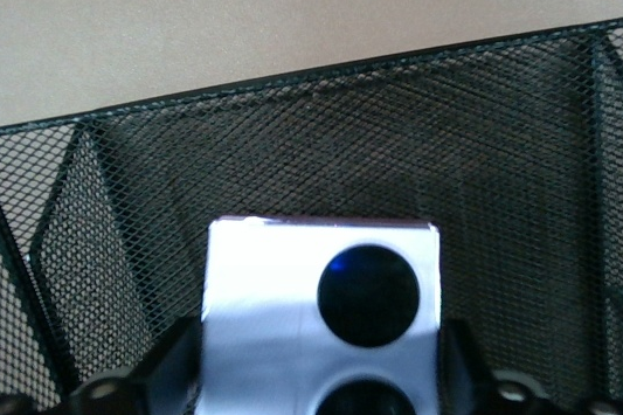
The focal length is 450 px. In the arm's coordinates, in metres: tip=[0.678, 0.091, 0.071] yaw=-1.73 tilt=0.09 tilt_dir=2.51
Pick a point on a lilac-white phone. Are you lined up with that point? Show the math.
Lilac-white phone: pixel (322, 325)
Where the gripper would land: (326, 333)
Offset right in the picture ~ 0.002 m
Offset up in the picture ~ 0.014 m
Picture right, in the arm's axes = (cos(yaw), sin(yaw)) = (cos(-1.73), sin(-1.73)) = (-0.159, -0.987)
Picture up, in the arm's axes = (-sin(yaw), cos(yaw)) = (0.987, -0.159)
Move = offset right * picture right + offset up * picture up = 0.002 * (-0.159, -0.987) + 0.014 * (0.987, -0.159) = (0.013, -0.004) m
Goal = tip + move = (0.678, 0.091) + (0.013, -0.004) = (0.691, 0.087) m
Distance to move = sqrt(0.013**2 + (-0.004)**2) = 0.014 m
Lined up (within 0.02 m)? 0.014 < 0.02, so yes
